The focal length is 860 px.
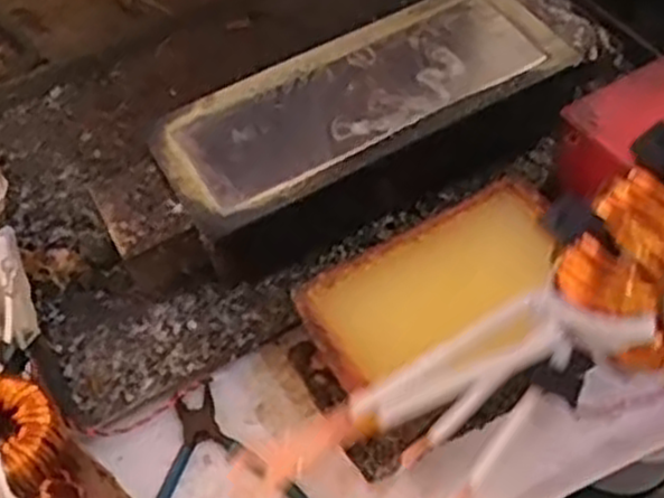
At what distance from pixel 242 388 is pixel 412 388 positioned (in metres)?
0.324

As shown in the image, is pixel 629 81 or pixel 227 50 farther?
pixel 227 50

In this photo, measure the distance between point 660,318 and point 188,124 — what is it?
453mm

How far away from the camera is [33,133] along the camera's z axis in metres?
0.827

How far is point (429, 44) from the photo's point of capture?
2.414ft

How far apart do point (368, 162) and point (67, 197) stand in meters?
0.286

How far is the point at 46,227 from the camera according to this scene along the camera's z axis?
74.6cm

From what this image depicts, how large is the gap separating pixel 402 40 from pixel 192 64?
23.1cm

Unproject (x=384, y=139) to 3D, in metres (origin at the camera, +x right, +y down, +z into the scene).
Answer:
(0.041, -0.086, 0.670)

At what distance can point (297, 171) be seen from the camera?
66.3 centimetres

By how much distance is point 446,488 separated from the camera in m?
0.584

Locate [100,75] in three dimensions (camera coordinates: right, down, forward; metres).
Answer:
(-0.233, -0.175, 0.865)

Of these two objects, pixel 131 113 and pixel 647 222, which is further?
pixel 131 113

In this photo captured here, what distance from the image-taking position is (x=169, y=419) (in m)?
0.633

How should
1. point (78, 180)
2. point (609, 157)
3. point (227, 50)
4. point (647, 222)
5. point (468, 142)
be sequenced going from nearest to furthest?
point (647, 222) < point (609, 157) < point (468, 142) < point (78, 180) < point (227, 50)

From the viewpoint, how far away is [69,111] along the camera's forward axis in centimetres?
83.9

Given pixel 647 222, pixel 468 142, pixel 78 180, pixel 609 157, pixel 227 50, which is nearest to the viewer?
pixel 647 222

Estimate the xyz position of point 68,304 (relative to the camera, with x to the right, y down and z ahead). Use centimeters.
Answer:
(-21.1, 4.5, 69.8)

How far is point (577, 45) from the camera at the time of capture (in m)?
0.709

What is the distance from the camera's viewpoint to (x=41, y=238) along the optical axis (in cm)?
74.2

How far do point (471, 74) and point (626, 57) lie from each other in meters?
0.185

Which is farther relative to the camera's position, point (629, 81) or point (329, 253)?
point (329, 253)

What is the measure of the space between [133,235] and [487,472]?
304 mm
